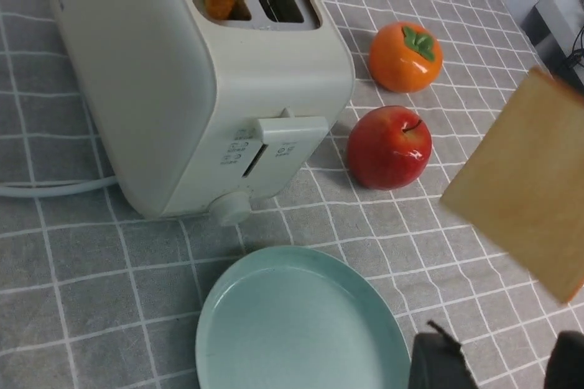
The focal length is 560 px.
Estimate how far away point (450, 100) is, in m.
0.720
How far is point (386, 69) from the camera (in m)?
0.628
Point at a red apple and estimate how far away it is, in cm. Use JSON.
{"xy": [389, 146], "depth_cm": 51.5}
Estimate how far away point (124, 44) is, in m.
0.355
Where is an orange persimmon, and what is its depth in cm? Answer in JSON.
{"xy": [404, 55], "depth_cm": 61.4}
